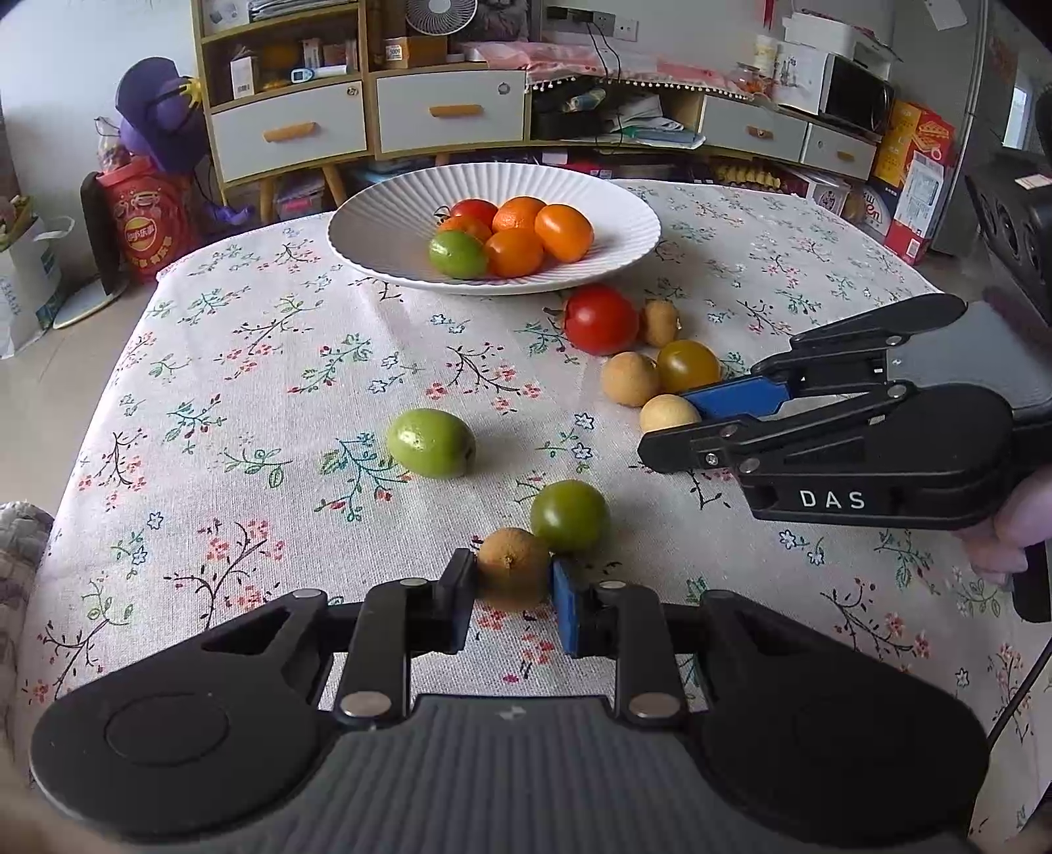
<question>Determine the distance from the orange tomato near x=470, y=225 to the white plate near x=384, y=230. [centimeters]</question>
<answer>6.6 centimetres.</answer>
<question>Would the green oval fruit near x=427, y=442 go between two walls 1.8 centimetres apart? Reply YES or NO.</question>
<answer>NO.</answer>
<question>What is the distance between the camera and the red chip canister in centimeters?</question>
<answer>90.0 centimetres.</answer>
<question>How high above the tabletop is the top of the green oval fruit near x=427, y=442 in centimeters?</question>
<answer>2.2 centimetres.</answer>
